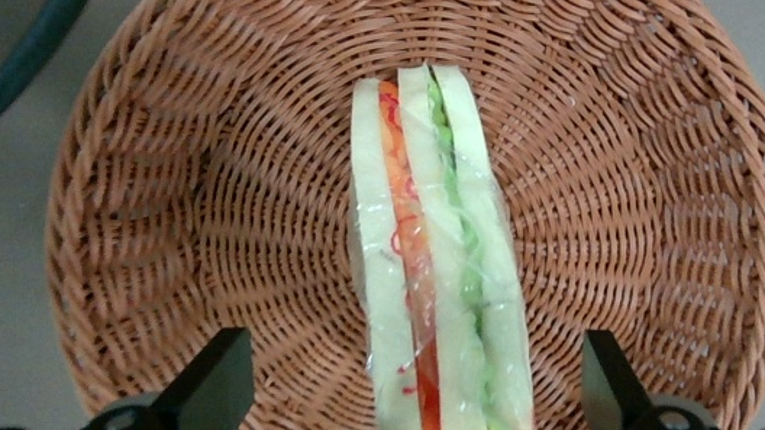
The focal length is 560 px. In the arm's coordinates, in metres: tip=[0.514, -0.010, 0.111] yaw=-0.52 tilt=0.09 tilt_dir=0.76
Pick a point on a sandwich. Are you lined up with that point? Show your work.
Sandwich: at (438, 281)
Where the gripper would land: (422, 324)
Gap right in the picture ≈ 0.005 m
Gap up in the picture ≈ 0.012 m
Picture right, in the arm's axes = (cos(yaw), sin(yaw)) = (cos(-0.52), sin(-0.52)) = (0.868, -0.497)
Picture up, in the arm's axes = (-sin(yaw), cos(yaw)) = (0.497, 0.868)
Move = gap right · picture right + gap up · picture up = 0.005 · (0.868, -0.497) + 0.012 · (0.497, 0.868) = (0.010, 0.008) m
Goal = tip + move = (0.514, -0.010) + (0.010, 0.008) = (0.524, -0.002) m
Distance to move = √(0.010² + 0.008²) = 0.013 m
Lined up (within 0.02 m)? 0.013 < 0.02, so yes
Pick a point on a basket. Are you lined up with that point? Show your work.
Basket: at (662, 136)
Where the gripper would land: (422, 324)
Gap right in the picture ≈ 0.104 m
Gap up in the picture ≈ 0.055 m
Picture right, in the arm's axes = (cos(yaw), sin(yaw)) = (cos(-0.52), sin(-0.52)) = (0.868, -0.497)
Picture up, in the arm's axes = (-sin(yaw), cos(yaw)) = (0.497, 0.868)
Move = gap right · picture right + gap up · picture up = 0.104 · (0.868, -0.497) + 0.055 · (0.497, 0.868) = (0.118, -0.004) m
Goal = tip + move = (0.514, -0.010) + (0.118, -0.004) = (0.632, -0.014) m
Distance to move = √(0.118² + (-0.004)²) = 0.118 m
Lined up (within 0.02 m)? 0.118 ≥ 0.02, so no
